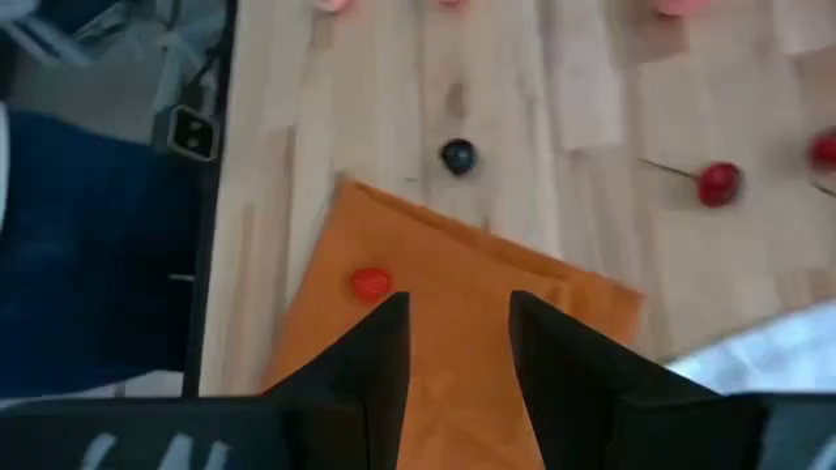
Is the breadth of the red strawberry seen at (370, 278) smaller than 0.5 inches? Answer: no
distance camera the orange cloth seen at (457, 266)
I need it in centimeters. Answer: 28.1 centimeters
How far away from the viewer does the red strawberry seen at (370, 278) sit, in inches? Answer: 11.8 inches
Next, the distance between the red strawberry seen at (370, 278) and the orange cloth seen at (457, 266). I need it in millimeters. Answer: 64 millimeters
